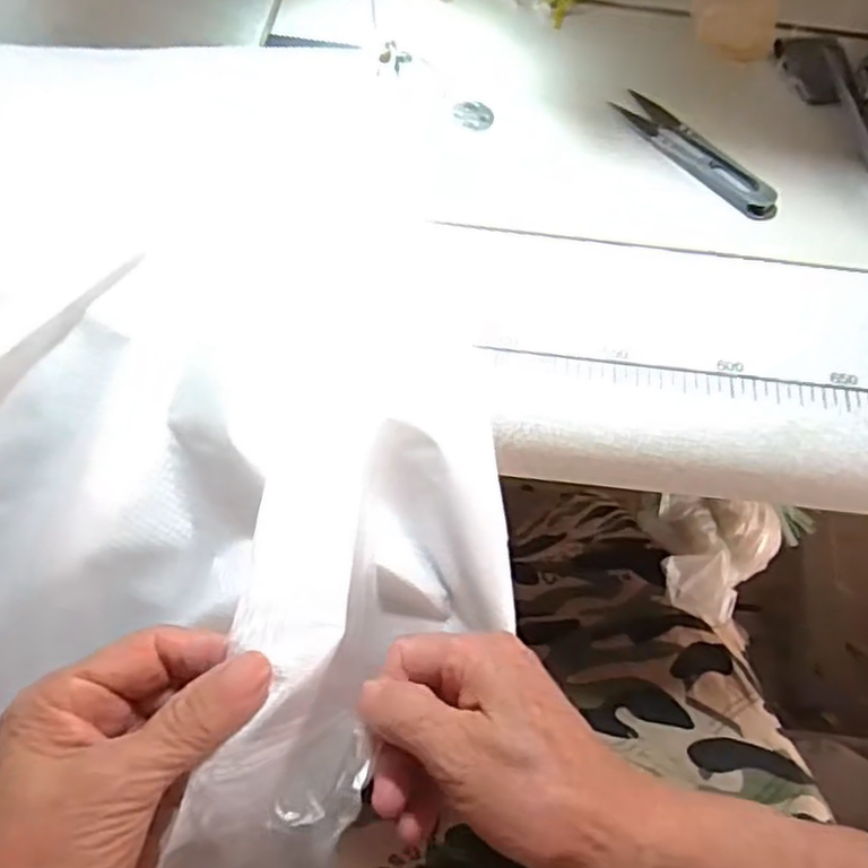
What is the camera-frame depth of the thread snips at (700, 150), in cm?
38.7
